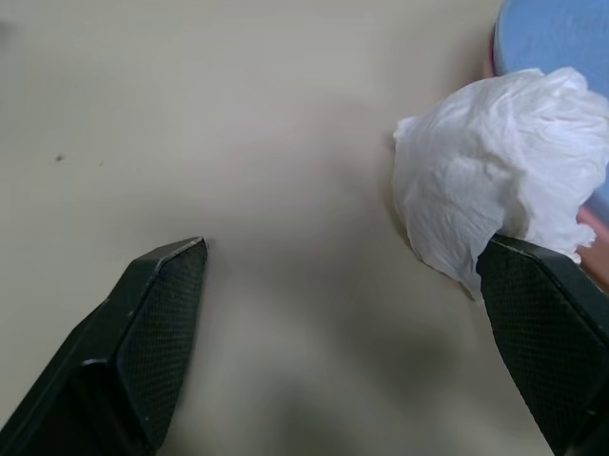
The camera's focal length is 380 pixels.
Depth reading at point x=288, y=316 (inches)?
4 inches or so.
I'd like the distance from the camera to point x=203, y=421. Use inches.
3 inches, roughly.
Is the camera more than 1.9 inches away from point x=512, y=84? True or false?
True.
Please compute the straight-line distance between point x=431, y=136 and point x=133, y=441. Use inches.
Best guess: 4 inches.
